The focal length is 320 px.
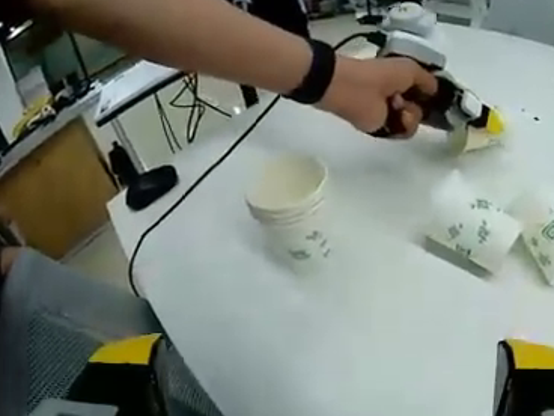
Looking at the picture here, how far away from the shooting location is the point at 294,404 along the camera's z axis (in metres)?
0.22

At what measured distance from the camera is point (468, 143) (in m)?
0.35

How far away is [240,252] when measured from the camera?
360mm

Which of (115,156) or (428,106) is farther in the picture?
(115,156)

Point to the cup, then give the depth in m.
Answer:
(471,139), 0.340 m

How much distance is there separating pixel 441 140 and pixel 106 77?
608.3cm

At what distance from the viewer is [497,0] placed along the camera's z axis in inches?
26.99

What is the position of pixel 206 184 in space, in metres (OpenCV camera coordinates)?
(-0.108, -0.034, 0.479)

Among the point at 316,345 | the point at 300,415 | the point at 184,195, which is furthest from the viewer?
the point at 184,195

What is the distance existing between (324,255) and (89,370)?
0.25 m

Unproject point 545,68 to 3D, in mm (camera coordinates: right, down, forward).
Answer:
(647, -340, 509)

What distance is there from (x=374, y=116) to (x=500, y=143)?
23.7 cm

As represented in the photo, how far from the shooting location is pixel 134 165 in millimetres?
1799

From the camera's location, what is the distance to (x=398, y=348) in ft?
0.76

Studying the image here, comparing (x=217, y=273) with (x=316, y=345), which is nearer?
(x=316, y=345)

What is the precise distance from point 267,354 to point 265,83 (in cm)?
23.2

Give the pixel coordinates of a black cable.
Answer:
(184,198)

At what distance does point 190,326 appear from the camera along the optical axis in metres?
0.30

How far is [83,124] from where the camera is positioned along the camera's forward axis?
151.0 cm
